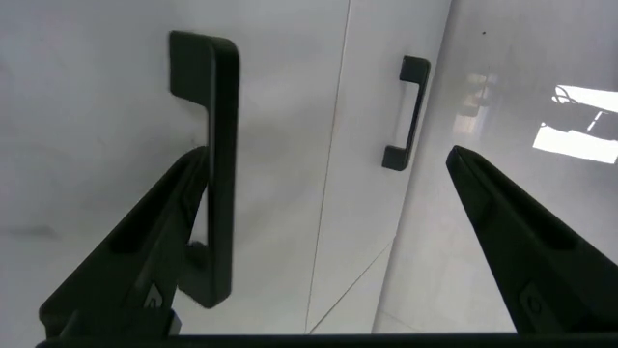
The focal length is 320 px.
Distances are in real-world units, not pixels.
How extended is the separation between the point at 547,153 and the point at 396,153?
0.211 m

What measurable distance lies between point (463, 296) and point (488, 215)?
1.572ft

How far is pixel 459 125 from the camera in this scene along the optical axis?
1.482ft

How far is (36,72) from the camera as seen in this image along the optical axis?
0.080 meters

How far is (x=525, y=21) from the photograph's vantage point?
38.2cm

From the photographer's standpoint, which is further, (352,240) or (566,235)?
(352,240)

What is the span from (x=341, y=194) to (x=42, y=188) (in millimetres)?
233

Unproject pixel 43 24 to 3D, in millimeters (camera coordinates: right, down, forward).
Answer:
(-67, -40, 79)

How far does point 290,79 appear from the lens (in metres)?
0.188

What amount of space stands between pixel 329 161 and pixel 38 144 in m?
0.196

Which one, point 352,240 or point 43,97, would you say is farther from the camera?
point 352,240

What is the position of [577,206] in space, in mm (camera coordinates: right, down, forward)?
(343, 31, 398)

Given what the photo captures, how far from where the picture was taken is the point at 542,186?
0.414m

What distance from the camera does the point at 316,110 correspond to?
0.725ft

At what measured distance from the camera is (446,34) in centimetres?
43.2

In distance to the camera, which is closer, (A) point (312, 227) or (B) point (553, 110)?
(A) point (312, 227)

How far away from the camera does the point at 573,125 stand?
1.251 ft
